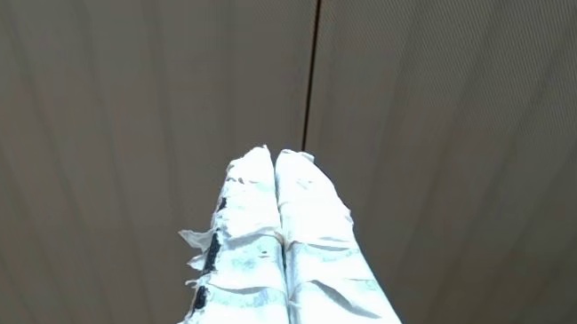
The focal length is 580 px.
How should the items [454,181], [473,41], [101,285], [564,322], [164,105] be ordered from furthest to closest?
[564,322]
[101,285]
[454,181]
[164,105]
[473,41]

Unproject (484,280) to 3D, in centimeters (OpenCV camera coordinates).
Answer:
(18.6, 11.5, 57.1)

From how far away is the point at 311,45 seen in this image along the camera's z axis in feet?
1.22

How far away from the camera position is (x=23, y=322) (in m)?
0.64

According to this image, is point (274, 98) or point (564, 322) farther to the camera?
point (564, 322)

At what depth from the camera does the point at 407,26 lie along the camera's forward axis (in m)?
0.36

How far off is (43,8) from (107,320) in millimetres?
404

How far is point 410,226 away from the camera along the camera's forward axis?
50.9 centimetres

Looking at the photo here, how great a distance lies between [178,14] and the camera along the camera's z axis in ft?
1.16

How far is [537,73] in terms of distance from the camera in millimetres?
393

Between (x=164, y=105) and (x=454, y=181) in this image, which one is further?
(x=454, y=181)

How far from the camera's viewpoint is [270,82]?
0.39 m

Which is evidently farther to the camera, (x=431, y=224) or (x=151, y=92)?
(x=431, y=224)

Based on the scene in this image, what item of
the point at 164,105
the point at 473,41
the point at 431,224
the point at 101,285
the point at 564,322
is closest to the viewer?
the point at 473,41

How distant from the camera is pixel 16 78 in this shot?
1.267ft

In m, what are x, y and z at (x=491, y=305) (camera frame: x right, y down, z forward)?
(0.204, 0.148, 0.605)

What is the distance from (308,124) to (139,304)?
0.31 m

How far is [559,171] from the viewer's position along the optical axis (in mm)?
461

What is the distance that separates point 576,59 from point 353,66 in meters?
0.14

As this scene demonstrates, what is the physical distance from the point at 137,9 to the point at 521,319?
505 millimetres

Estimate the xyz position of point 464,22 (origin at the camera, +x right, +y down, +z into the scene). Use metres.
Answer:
(0.103, -0.082, 0.365)

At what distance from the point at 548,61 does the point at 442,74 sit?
0.210 ft

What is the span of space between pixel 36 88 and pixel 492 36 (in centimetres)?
29.8
